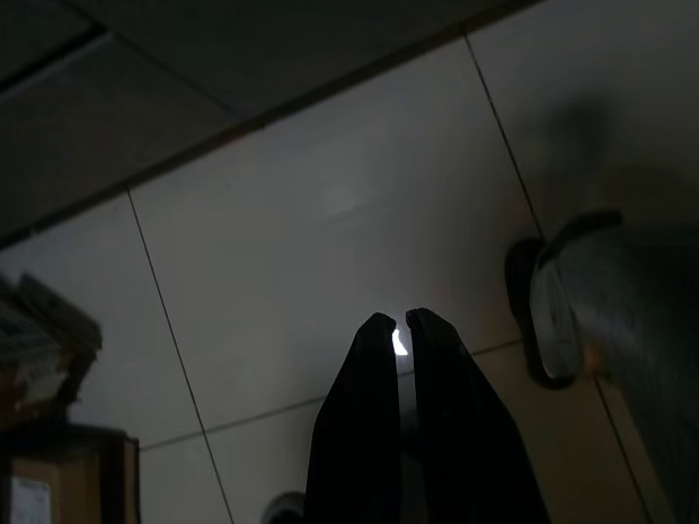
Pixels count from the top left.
Prompt: How far is the tiled floor located at (332, 220) from where the picture was taken? A rough figure will do.
Response: Approximately 26 inches

Prompt: Depth check: is the spot at (85, 80) in front of the spot at (410, 175) from the camera's point of view? Answer yes or no.
Response: Yes

Prompt: am i right that the spot at (212, 83) is further from camera than the spot at (17, 509)
Answer yes or no.
Response: No

Prompt: camera to the spot at (226, 414) distance pls
A rough figure will do.
Response: Approximately 28 inches

Prompt: Work out how far the spot at (61, 281) is from the camera's viewpoint. A rough figure will do.
Response: Approximately 31 inches

Prompt: Are the camera and the spot at (239, 508) separated by more than 49 inches? Answer yes or no.
Response: No

Prompt: How far from the spot at (239, 508) is the tiled floor located at (332, 220)? A rough figure will do.
Response: Approximately 18 inches

